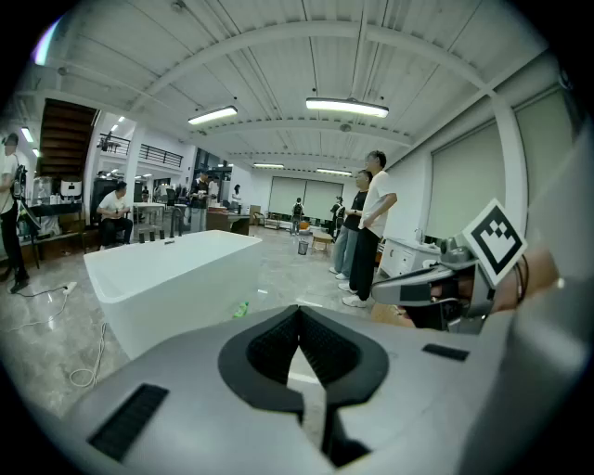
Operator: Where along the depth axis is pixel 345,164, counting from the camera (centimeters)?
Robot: 426.0 centimeters
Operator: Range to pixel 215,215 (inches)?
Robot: 86.0 inches
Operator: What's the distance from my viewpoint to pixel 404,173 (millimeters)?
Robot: 2736 millimeters
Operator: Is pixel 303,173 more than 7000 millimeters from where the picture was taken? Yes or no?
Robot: no
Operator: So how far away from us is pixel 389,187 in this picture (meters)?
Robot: 1.170 meters
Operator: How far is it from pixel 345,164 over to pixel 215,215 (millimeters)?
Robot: 4221 millimeters
